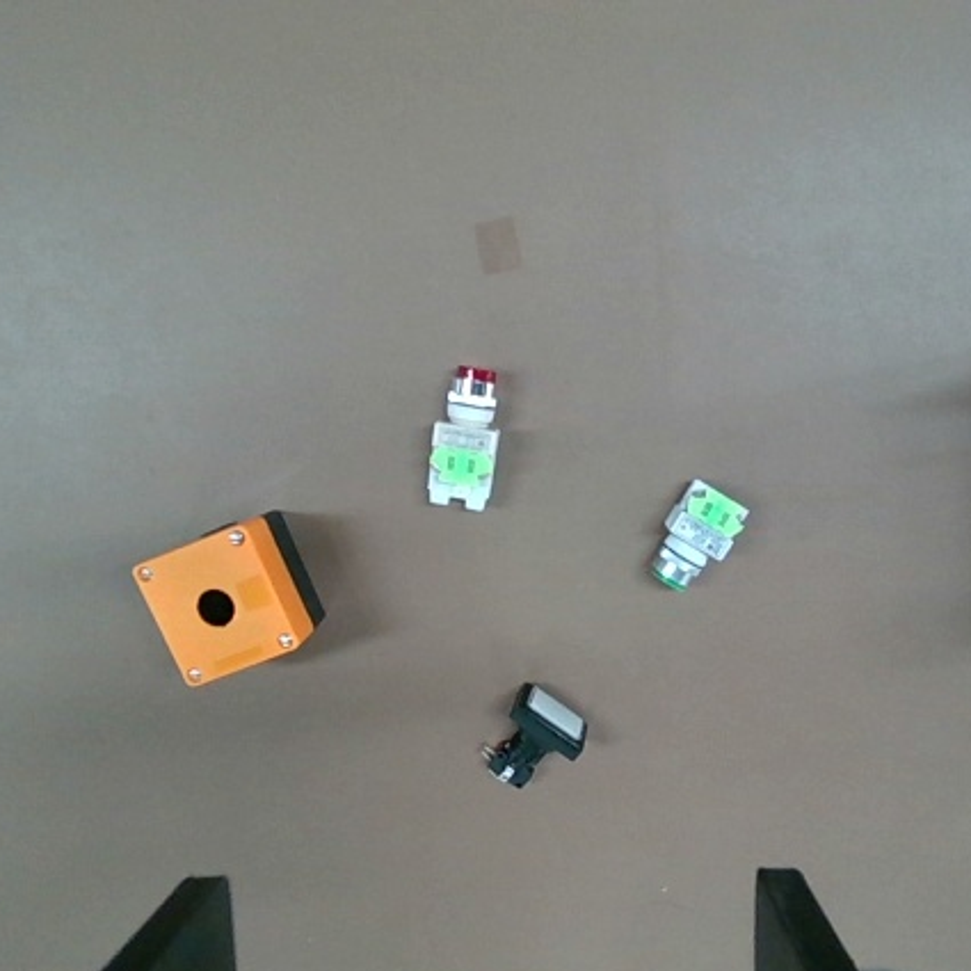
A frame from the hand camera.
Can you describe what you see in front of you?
An orange and black box with a round hole in it and three push-button parts are spread out on a plain brownish-grey surface, with two dark gripper fingers at the bottom edge.
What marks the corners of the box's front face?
Silver screws
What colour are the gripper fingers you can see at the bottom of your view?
Black
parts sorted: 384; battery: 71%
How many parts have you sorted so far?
384 parts
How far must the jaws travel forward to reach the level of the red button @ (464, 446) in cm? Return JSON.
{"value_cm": 36}
